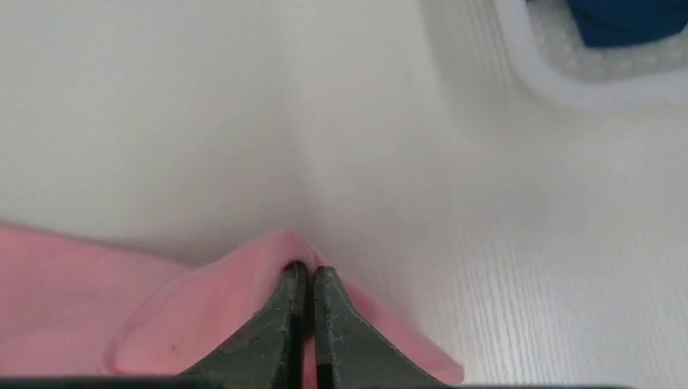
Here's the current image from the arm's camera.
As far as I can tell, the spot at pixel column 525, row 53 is 0.24 m from the camera.
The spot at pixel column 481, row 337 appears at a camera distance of 0.32 m.
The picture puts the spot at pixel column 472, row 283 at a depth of 0.33 m.
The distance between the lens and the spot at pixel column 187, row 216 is 0.35 m.
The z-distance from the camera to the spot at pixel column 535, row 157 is 0.34 m.
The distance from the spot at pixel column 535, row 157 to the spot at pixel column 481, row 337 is 0.12 m.
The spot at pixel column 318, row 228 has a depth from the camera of 0.34 m.
